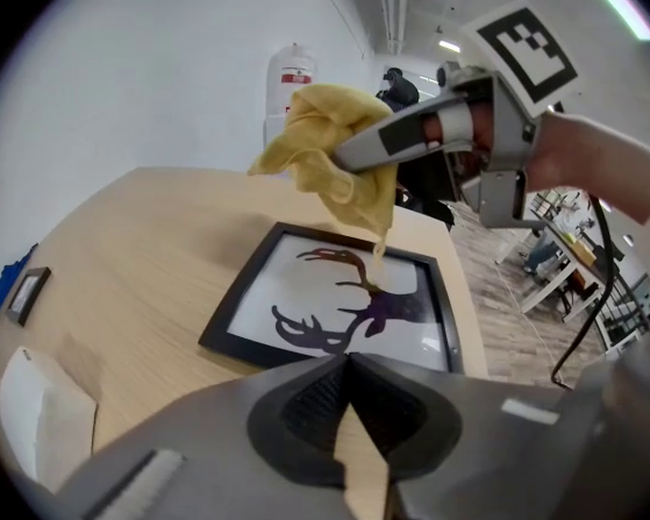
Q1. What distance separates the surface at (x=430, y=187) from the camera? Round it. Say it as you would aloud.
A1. Fourteen centimetres.

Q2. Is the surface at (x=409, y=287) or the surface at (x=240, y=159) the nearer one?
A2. The surface at (x=409, y=287).

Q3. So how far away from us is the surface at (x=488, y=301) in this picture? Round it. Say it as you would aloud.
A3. One hundred fourteen centimetres.

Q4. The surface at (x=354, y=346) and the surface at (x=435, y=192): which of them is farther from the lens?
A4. The surface at (x=435, y=192).

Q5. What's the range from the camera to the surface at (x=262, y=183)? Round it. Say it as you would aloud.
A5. Thirty-two centimetres.

